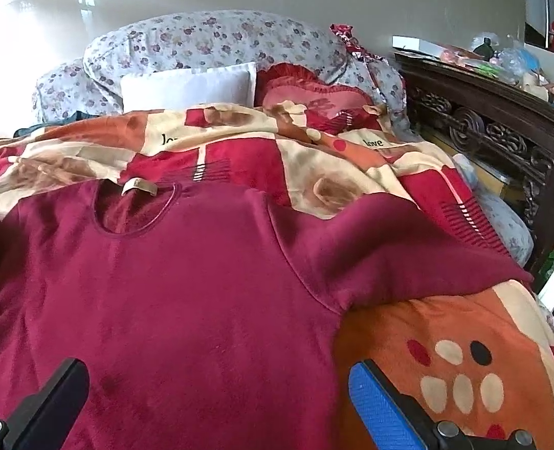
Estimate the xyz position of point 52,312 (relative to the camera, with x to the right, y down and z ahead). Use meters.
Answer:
(-0.203, 0.075, 0.225)

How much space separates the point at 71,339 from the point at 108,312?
4.1cm

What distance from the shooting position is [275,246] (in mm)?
286

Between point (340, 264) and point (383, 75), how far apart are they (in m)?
0.988

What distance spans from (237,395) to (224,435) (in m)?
0.031

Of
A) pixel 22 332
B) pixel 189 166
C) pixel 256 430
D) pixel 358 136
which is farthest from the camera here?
pixel 358 136

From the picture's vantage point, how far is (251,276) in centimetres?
26.5

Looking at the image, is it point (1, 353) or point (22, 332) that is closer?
point (1, 353)

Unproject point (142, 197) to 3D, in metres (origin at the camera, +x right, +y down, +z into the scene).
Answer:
(-0.154, -0.035, 0.341)

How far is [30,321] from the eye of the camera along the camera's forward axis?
0.696 feet

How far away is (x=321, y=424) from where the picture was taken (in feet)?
0.581

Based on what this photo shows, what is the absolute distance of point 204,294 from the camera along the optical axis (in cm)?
25.1

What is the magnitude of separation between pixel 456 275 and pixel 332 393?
240mm

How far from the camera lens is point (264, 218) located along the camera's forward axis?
0.311 meters

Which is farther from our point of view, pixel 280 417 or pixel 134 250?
pixel 134 250

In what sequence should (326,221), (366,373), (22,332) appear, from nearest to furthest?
(366,373), (22,332), (326,221)

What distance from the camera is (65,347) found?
0.198 m

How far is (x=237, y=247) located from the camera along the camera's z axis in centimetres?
28.8

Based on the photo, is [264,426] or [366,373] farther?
[264,426]

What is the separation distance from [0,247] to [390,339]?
1.435ft

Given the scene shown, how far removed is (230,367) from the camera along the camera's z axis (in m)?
0.205

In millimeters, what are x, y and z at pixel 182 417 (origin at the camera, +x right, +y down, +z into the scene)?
(-58, 125, 171)

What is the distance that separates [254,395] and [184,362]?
0.186ft
